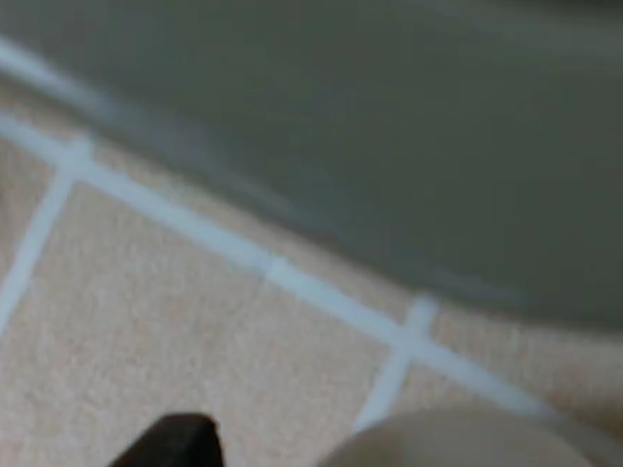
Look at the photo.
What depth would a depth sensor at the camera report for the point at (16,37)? 6.2 cm
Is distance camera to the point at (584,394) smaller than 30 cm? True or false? true
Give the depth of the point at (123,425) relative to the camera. 15.8 cm
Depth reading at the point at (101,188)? 15.9 cm
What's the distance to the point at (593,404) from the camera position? 14.1 cm
